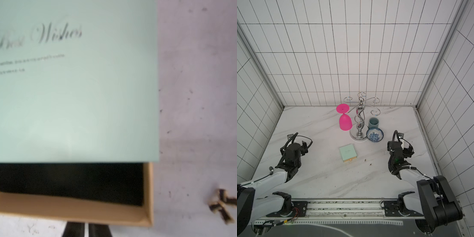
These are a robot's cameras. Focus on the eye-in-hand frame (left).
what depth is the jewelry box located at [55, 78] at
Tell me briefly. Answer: I'd say 6.0 cm.
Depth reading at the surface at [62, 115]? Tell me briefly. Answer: Close to 6.2 cm.
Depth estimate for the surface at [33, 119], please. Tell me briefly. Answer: Somewhere near 6.1 cm.
